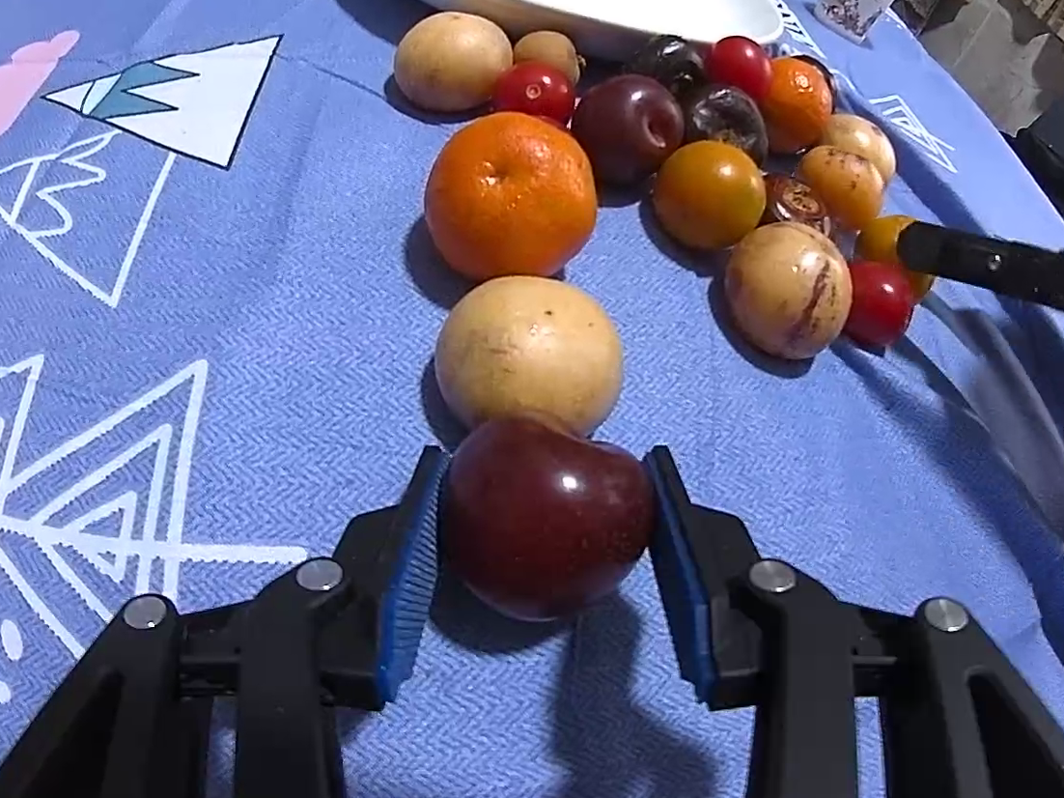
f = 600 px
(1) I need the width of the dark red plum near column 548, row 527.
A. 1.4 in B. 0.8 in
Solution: A
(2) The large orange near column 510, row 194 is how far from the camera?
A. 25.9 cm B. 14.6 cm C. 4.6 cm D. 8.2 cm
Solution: B
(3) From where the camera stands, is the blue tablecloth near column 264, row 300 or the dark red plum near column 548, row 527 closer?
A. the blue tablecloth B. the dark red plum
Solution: B
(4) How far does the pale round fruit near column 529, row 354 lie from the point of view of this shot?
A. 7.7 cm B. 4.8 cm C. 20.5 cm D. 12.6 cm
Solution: D
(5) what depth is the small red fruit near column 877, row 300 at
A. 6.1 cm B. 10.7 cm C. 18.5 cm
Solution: C
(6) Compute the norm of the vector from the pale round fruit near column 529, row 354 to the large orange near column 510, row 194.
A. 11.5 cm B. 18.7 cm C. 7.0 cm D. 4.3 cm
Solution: D
